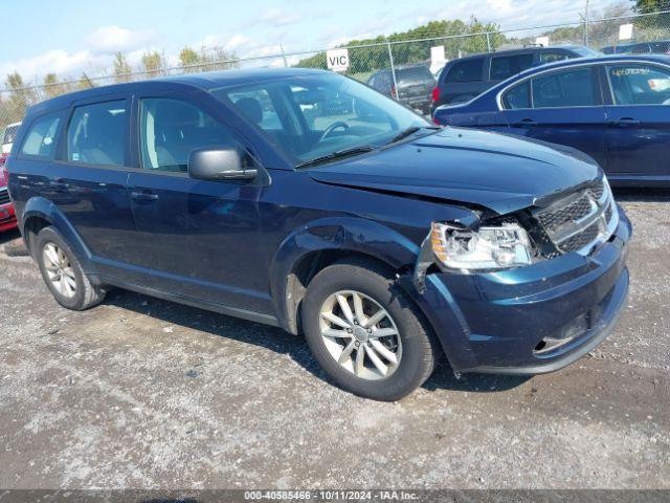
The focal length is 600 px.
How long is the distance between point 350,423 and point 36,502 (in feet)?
5.28

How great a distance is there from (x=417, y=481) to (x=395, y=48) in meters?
18.5

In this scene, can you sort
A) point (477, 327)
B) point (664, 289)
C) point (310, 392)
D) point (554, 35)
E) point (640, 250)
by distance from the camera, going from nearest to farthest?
point (477, 327) < point (310, 392) < point (664, 289) < point (640, 250) < point (554, 35)

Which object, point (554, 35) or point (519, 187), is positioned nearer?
point (519, 187)

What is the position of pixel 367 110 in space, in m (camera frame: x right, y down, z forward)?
(0.24, -1.00, 4.30)

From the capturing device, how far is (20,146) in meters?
5.47

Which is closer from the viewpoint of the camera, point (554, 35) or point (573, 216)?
point (573, 216)

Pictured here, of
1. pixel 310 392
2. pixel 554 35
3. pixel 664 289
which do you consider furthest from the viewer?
pixel 554 35

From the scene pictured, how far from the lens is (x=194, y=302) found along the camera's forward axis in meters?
4.18

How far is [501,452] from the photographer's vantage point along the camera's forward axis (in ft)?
9.45

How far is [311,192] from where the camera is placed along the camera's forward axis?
3283 millimetres

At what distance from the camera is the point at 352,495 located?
8.96 ft

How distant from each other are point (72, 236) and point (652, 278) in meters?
4.58

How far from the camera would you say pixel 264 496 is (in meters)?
2.80

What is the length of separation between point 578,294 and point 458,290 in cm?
58

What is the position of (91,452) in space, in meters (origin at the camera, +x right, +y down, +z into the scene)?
(-1.34, 1.11, 3.33)

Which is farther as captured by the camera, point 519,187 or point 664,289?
point 664,289

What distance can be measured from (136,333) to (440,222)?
9.79 feet

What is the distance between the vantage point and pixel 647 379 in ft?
10.8

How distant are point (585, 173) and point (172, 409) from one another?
2.75 metres

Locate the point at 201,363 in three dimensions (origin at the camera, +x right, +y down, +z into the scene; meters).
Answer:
(-0.92, 0.77, 4.14)

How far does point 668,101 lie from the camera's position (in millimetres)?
6234

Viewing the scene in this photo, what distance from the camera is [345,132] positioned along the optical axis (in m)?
3.93
